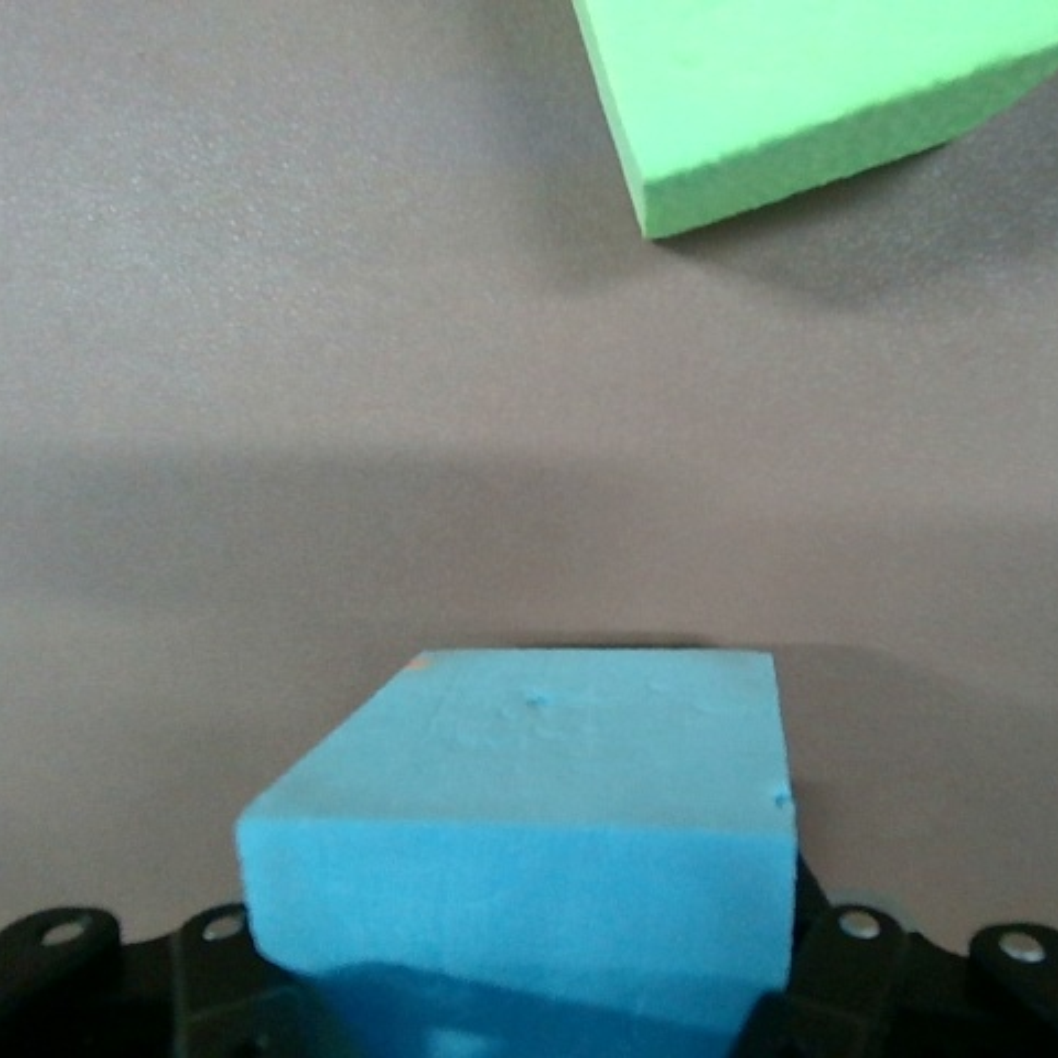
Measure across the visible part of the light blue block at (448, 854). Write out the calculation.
Actual size ≈ 6.0 cm
Edge pixels: (241, 854), (794, 854)
Size in pixels = 794 - 241 = 553 px
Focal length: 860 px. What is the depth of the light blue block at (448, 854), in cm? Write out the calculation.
Depth = focal length * actual size / size in pixels = 860 * 6.0 / 553 = 9.3 cm
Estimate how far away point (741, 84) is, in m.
0.096
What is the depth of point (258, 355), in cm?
16.4
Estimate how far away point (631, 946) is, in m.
0.092
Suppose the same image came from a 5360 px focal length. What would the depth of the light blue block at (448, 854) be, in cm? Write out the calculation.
Depth = focal length * actual size / size in pixels = 5360 * 6.0 / 553 = 58.2 cm
